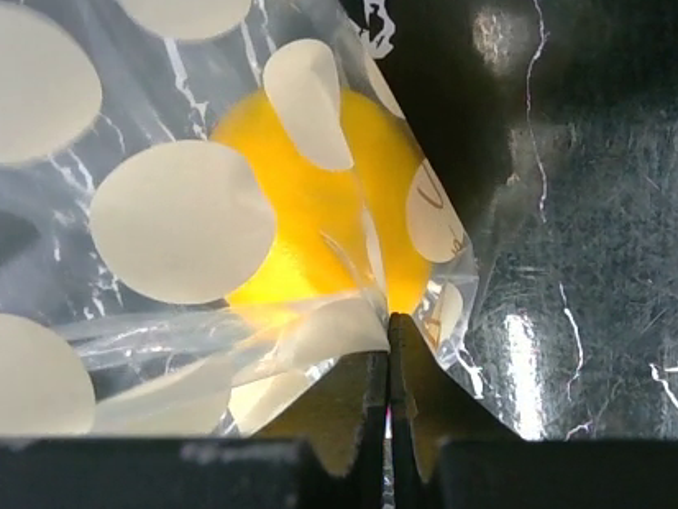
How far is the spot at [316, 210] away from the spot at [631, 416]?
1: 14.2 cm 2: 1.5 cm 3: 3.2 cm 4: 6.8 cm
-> 1: 14.2 cm
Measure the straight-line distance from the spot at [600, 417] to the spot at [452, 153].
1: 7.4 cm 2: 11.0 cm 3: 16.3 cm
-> 2: 11.0 cm
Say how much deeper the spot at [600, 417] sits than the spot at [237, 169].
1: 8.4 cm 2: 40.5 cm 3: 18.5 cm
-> 1: 8.4 cm
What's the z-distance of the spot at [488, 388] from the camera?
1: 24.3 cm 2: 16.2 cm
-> 1: 24.3 cm
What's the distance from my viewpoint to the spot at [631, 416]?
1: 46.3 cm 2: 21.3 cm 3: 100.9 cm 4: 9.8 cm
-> 2: 21.3 cm
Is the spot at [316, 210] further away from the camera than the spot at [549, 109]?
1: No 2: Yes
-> 1: No
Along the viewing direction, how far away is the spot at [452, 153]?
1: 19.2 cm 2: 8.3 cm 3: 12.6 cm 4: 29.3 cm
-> 1: 19.2 cm
